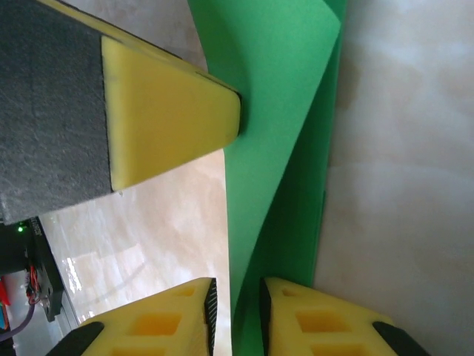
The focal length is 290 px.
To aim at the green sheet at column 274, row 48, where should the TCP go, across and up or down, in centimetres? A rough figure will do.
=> right: 1, up: 7
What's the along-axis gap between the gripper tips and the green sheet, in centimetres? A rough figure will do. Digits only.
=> 2
